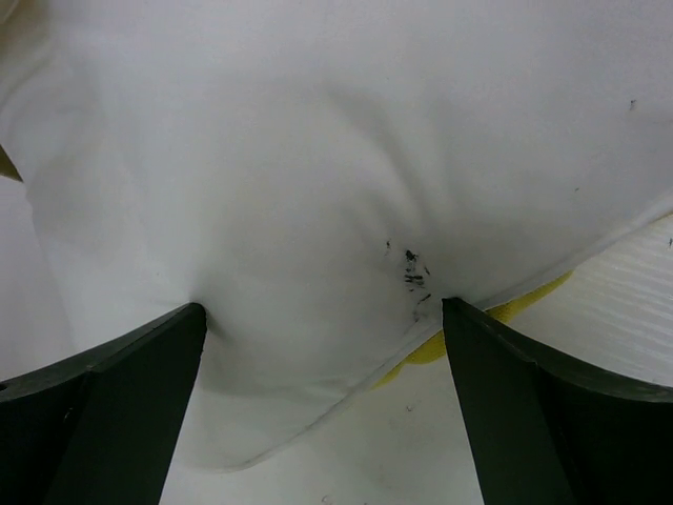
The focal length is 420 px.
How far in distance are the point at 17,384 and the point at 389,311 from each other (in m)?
0.10

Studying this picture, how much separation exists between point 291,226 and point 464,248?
2.27 inches

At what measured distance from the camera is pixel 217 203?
14.7cm

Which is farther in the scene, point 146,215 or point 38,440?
point 146,215

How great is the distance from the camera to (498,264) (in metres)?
0.13

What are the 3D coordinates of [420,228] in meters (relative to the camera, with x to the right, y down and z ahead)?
(0.028, -0.009, 0.133)

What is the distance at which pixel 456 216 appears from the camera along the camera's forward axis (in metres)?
0.13

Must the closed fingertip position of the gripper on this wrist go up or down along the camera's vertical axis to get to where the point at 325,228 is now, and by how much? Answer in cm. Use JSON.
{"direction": "up", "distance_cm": 2.9}

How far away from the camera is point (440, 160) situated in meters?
0.13

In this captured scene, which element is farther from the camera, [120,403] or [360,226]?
[360,226]

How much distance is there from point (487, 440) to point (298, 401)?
0.256ft

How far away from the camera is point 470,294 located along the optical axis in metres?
0.14

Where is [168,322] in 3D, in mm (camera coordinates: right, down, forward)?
(-48, 19, 119)

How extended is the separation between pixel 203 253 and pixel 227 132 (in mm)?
44

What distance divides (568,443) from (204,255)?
125 millimetres

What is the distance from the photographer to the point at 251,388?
0.16 meters

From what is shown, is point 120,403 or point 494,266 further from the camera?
point 494,266

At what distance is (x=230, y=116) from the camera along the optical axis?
142 mm

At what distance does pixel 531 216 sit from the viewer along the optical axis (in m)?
0.12

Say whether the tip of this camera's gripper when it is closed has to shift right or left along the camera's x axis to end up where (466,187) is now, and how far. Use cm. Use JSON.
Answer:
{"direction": "right", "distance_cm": 4.6}

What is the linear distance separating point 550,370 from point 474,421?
43mm

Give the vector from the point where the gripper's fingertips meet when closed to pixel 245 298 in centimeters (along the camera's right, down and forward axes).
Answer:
(-2.7, -0.4, 0.1)

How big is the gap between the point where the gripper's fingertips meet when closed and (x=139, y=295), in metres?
0.07

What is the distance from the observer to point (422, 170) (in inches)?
5.04

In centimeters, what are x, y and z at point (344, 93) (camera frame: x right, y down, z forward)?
(0.3, -5.2, 12.9)
